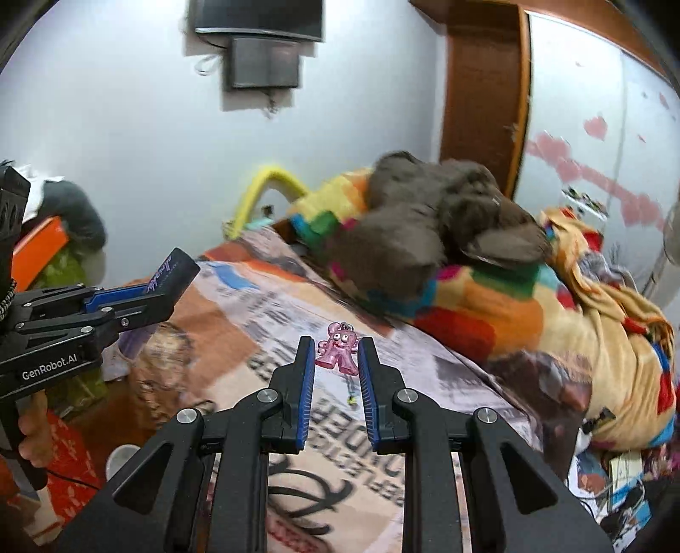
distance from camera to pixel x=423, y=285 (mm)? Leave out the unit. 474
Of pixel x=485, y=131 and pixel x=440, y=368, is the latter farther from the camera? no
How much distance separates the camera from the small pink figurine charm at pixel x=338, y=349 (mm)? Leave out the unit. 129
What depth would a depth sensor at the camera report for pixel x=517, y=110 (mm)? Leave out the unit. 1571
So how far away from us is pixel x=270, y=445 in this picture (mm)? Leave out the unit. 60
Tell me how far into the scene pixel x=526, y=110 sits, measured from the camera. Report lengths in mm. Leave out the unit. 1169
